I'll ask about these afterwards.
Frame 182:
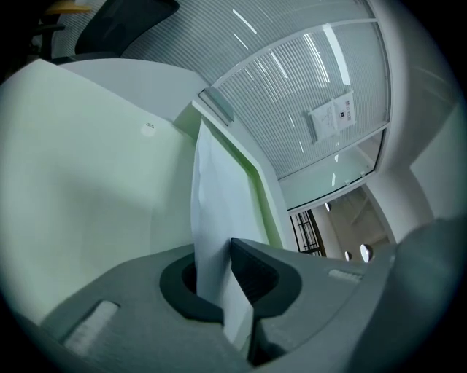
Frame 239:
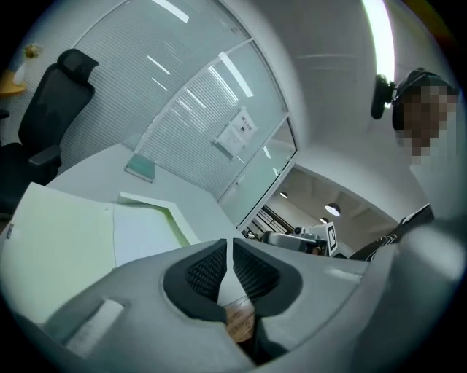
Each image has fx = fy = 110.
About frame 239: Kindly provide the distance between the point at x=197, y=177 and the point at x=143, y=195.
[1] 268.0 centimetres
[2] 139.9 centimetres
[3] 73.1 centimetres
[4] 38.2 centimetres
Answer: [3] 73.1 centimetres
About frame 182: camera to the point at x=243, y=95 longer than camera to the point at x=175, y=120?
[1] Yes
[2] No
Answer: [1] Yes
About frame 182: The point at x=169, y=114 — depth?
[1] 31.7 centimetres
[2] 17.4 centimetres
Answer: [2] 17.4 centimetres
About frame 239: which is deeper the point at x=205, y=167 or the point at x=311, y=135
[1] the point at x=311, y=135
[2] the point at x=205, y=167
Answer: [1] the point at x=311, y=135
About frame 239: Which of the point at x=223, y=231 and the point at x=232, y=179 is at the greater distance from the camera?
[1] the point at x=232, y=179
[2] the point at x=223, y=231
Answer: [1] the point at x=232, y=179
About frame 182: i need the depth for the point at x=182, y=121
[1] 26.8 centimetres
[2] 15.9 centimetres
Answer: [2] 15.9 centimetres
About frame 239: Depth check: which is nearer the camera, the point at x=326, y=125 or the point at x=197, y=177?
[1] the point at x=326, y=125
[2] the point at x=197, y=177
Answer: [2] the point at x=197, y=177
